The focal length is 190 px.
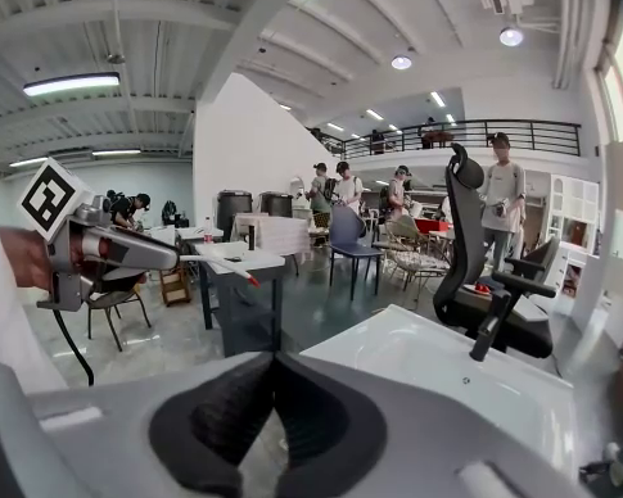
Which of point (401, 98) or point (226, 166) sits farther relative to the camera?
point (401, 98)

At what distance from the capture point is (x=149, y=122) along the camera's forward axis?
2705 millimetres

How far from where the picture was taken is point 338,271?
8.296ft

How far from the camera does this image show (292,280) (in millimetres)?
2126

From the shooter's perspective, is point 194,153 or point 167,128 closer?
point 194,153

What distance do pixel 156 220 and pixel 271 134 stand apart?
380.7 cm

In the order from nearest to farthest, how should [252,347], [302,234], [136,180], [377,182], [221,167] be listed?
[252,347] < [302,234] < [221,167] < [136,180] < [377,182]

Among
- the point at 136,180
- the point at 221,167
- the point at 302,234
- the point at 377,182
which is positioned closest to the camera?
the point at 302,234

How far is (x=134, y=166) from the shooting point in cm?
358.0

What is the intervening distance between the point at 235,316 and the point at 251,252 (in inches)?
17.84

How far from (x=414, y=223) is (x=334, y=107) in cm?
688.0

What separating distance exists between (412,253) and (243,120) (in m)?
3.639

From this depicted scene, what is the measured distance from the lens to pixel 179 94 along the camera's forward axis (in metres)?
2.127

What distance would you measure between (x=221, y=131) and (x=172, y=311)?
9.898 feet

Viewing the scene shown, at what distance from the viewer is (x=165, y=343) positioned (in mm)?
1220

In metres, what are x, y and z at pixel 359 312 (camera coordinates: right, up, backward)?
(0.393, -0.508, -1.533)

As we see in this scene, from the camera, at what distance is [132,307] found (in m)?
1.573

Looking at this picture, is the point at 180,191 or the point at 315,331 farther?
the point at 180,191

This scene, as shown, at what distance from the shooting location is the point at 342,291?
1909 millimetres

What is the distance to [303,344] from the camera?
1.101 m

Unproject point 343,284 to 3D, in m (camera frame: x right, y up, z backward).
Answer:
(0.355, -0.382, -2.115)

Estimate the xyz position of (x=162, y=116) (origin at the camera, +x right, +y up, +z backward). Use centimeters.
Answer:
(-272.6, 264.5, -263.7)

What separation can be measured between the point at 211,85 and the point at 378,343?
299.6 centimetres
